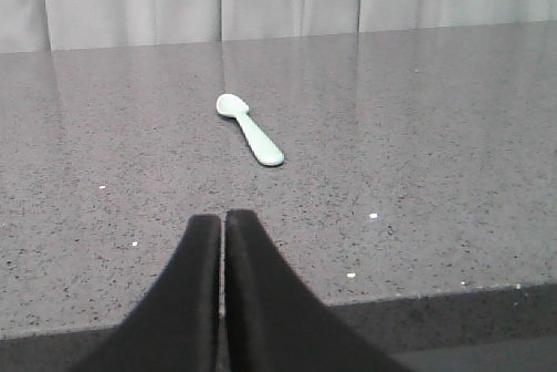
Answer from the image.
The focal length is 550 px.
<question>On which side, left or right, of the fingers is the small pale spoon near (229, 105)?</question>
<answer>Right</answer>
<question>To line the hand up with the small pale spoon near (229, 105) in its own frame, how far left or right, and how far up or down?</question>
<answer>19 mm to the right, 132 mm down</answer>
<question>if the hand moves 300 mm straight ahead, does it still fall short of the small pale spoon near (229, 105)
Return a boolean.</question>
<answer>True</answer>
